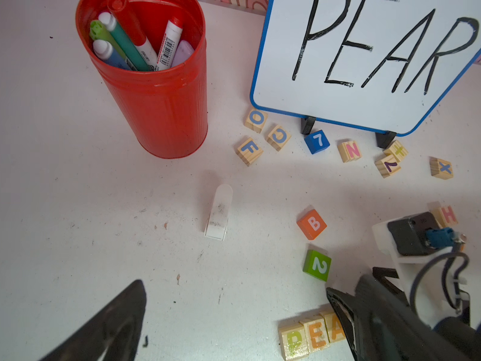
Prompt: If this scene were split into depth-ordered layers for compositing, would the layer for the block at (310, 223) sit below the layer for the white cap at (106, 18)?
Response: yes

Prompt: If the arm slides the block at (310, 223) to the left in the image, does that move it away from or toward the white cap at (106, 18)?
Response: toward

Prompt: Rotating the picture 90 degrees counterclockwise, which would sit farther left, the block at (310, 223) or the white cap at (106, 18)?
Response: the white cap

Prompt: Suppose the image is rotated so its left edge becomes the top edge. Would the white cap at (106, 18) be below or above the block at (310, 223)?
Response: above

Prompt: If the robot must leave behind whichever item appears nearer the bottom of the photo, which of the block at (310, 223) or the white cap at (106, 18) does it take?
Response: the white cap

